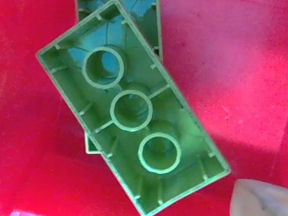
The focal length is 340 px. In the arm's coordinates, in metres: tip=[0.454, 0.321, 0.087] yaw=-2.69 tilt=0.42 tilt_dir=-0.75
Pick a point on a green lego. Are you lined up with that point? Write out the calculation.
Green lego: at (132, 108)
Spot straight below the gripper: (117, 175)
Error right in the picture ≈ 0.004 m
Error up in the picture ≈ 0.020 m
Picture right, in the arm's axes = (cos(yaw), sin(yaw)) = (cos(-2.69), sin(-2.69)) = (-0.900, -0.436)
Picture up, in the arm's axes = (-sin(yaw), cos(yaw)) = (0.436, -0.900)
Move = error right × picture right + error up × picture up = 0.004 × (-0.900, -0.436) + 0.020 × (0.436, -0.900) = (0.005, -0.020) m
Goal = tip + move = (0.454, 0.321) + (0.005, -0.020) = (0.459, 0.301) m
Distance to move = √(0.005² + (-0.020)²) = 0.021 m
Lined up (within 0.02 m)? 0.021 ≥ 0.02, so no
